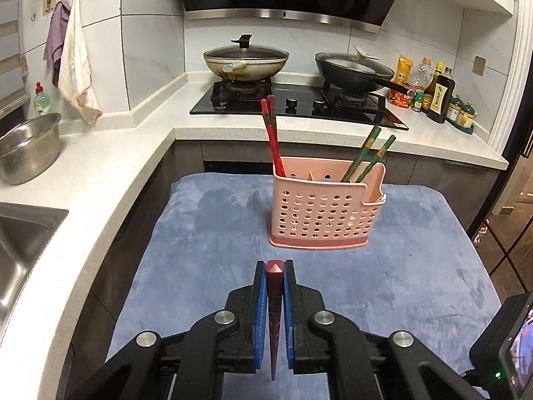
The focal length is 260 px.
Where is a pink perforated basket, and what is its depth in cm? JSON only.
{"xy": [316, 212], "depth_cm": 39.2}
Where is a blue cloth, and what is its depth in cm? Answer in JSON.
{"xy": [419, 277], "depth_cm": 40.0}
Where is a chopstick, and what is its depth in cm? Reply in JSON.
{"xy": [380, 153], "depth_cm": 34.6}
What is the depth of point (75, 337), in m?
0.255
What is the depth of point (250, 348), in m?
0.068
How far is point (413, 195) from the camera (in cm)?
59.2
